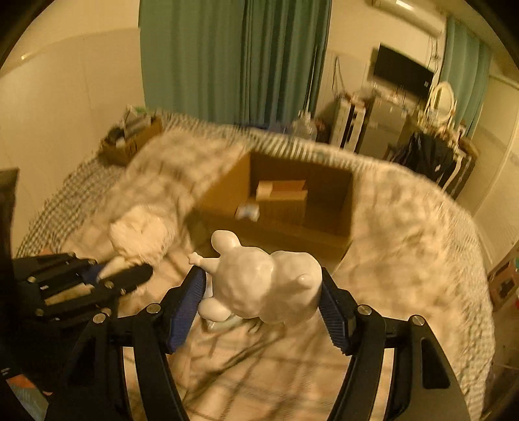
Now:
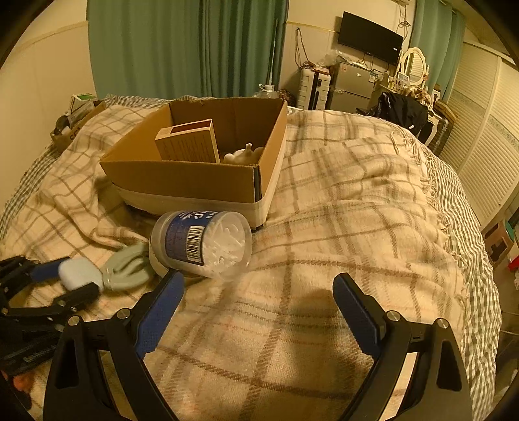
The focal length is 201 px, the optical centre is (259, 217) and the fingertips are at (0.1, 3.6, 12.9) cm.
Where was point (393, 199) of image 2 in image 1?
[421, 258]
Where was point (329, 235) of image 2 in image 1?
[379, 286]
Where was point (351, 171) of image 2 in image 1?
[395, 232]
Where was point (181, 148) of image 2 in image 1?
[277, 209]
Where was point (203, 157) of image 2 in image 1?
[293, 219]
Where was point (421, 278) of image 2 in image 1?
[432, 316]
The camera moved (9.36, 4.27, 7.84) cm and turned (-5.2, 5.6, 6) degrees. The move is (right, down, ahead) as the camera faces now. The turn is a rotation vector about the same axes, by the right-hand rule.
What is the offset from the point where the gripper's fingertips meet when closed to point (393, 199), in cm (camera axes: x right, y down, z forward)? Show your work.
In image 1: (421, 258)
Lens distortion: too large to triangulate
Depth by eye ≈ 23.2 cm
Right of the camera ≈ 18.7 cm
Down from the camera ≈ -2.5 cm
Offset = (right, down, depth) - fingertips = (18.7, -2.5, 23.2) - (0.1, 3.6, 12.9) = (18.6, -6.1, 10.3) cm
Between the fingers? no
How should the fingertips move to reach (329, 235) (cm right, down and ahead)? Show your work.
In image 1: (379, 286)
Lens distortion: too large to triangulate
Depth by eye ≈ 18.9 cm
Right of the camera ≈ 6.9 cm
Down from the camera ≈ 1.8 cm
Offset = (right, down, depth) - fingertips = (6.9, 1.8, 18.9) - (0.1, 3.6, 12.9) = (6.8, -1.8, 6.0) cm
Between the fingers? no
